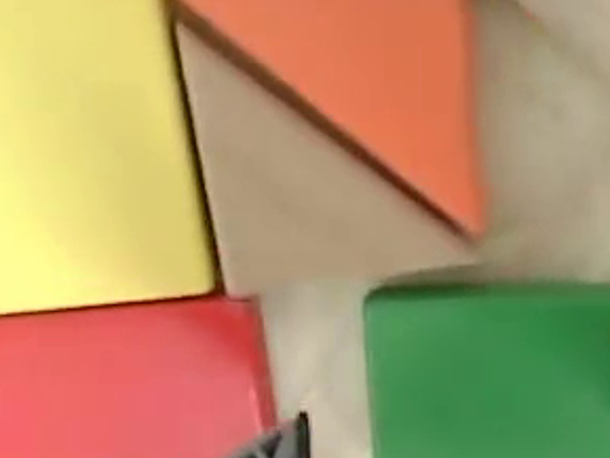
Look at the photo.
(1) How far away does the red triangle at (41,412) sit from the point where this was shot?
(1) 14.9 cm
(2) 9.9 cm
Solution: (1)
(2) How far is point (241,330) from me, looking through this camera?
(1) 8.2 cm
(2) 13.9 cm
(3) 23.5 cm
(4) 39.7 cm
Solution: (2)
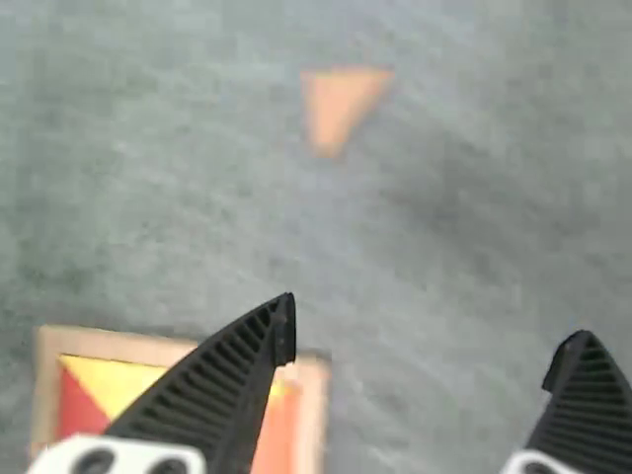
(3) How far away does point (134,368) sit from the point where this was shot?
(1) 18.9 cm
(2) 9.4 cm
(3) 2.3 cm
(4) 4.7 cm
Solution: (1)
(4) How far is the tan triangle at (339,99) from me, looking through this camera?
(1) 68.1 cm
(2) 10.4 cm
(3) 19.5 cm
(4) 36.4 cm
Solution: (3)
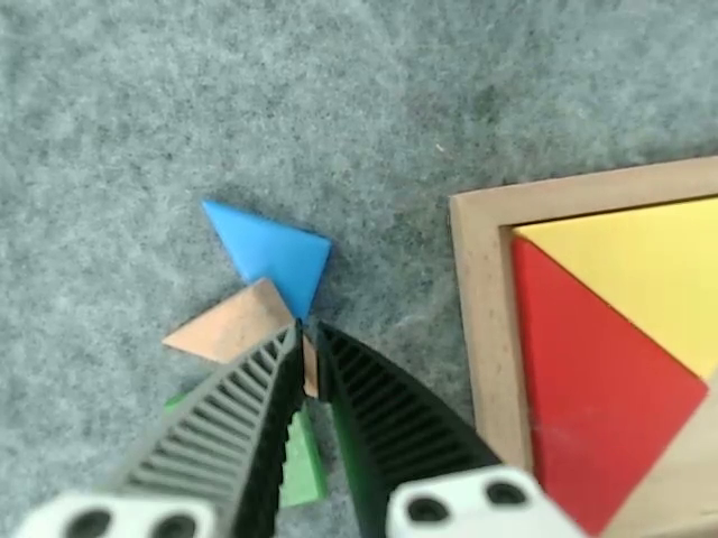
(5) How far away does point (385,299) sit from the point where this was shot?
(1) 14.1 cm
(2) 6.5 cm
Solution: (1)
(6) How far is the blue triangle at (275,250) from me, looking through this camera?
(1) 39.9 cm
(2) 13.0 cm
(3) 18.9 cm
(4) 27.5 cm
Solution: (2)
